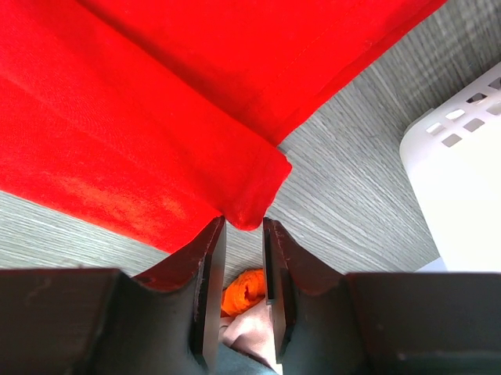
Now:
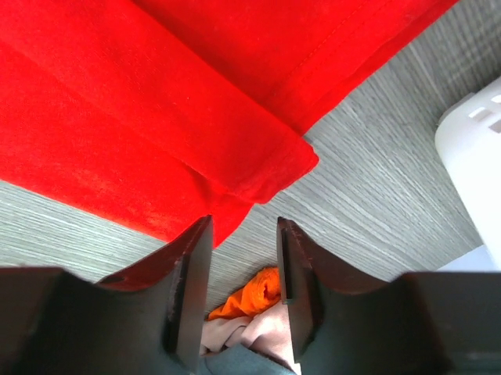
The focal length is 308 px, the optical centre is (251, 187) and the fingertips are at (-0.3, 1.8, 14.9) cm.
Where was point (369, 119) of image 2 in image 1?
[338, 132]
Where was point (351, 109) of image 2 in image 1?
[321, 123]
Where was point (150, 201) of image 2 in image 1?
[134, 207]
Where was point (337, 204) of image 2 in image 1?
[313, 210]
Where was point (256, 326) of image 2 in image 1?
[237, 325]
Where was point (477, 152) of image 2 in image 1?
[432, 164]
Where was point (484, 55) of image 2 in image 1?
[440, 75]
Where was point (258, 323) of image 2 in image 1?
[239, 322]
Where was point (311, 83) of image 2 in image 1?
[281, 99]
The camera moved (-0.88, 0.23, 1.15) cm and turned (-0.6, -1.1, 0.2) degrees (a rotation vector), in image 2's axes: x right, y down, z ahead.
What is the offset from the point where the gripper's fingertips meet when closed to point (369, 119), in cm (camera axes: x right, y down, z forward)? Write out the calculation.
Same point in image 1: (338, 132)
Lens distortion: small
Corrected for the turn = (338, 132) rotated by (0.6, 1.1, -0.2) degrees = (344, 128)
Shift in x = 344 - 369 = -25 px
Pixels from centre = 344 - 251 = 93 px
Depth = (focal length · move right - pixels from centre · move ahead) / shift = (308 · (-0.88) - 93 · 1.15) / (-25) = (-271.04 - 106.95) / (-25) = -377.99 / (-25) = 15.1 cm
Right of the camera = (x - centre x) · depth / focal length = (369 - 251) · 15.1 / 308 = 5.8 cm
Down from the camera = (y - centre y) · depth / focal length = (119 - 187) · 15.1 / 308 = -3.3 cm
Offset = (right, down, depth) - fingertips = (5.8, -3.3, 15.1) - (-0.3, 1.8, 14.9) = (6.1, -5.1, 0.2) cm
Between the fingers? no
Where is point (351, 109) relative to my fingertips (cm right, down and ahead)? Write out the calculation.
Same point in image 1: (321, 123)
Lens distortion: small
Corrected for the turn = (321, 123) rotated by (0.6, 1.1, -0.2) degrees = (327, 119)
Shift in x = 327 - 351 = -24 px
Pixels from centre = 327 - 251 = 76 px
Depth = (focal length · move right - pixels from centre · move ahead) / shift = (308 · (-0.88) - 76 · 1.15) / (-24) = (-271.04 - 87.4) / (-24) = -358.44 / (-24) = 14.9 cm
Right of the camera = (x - centre x) · depth / focal length = (351 - 251) · 14.9 / 308 = 4.8 cm
Down from the camera = (y - centre y) · depth / focal length = (109 - 187) · 14.9 / 308 = -3.8 cm
Offset = (right, down, depth) - fingertips = (4.8, -3.8, 14.9) - (-0.3, 1.8, 14.9) = (5.1, -5.6, 0.0) cm
Between the fingers? no
